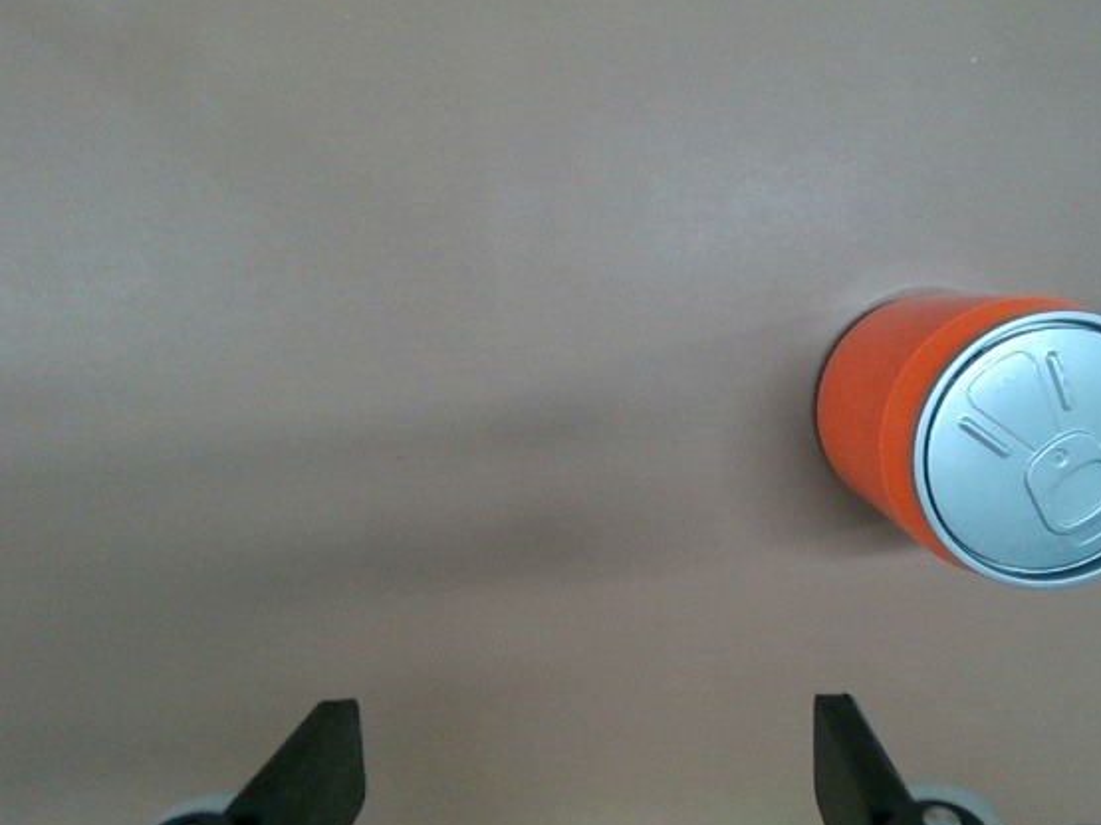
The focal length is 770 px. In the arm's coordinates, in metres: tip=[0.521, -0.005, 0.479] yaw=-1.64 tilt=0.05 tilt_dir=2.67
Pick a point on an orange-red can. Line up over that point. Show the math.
Orange-red can: at (1004, 443)
Spot straight below the gripper: (631, 408)
Gap right in the picture ≈ 0.220 m
Gap up in the picture ≈ 0.002 m
Picture right, in the arm's axes = (cos(yaw), sin(yaw)) = (cos(-1.64), sin(-1.64)) = (-0.069, -0.998)
Picture up, in the arm's axes = (-sin(yaw), cos(yaw)) = (0.998, -0.069)
Move = gap right * picture right + gap up * picture up = 0.220 * (-0.069, -0.998) + 0.002 * (0.998, -0.069) = (-0.013, -0.220) m
New position = tip + move = (0.521, -0.005) + (-0.013, -0.220) = (0.508, -0.225) m
Distance to move = sqrt((-0.013)^2 + (-0.220)^2) = 0.220 m
Already lined up (within 0.02 m)? 0.220 >= 0.02, so no
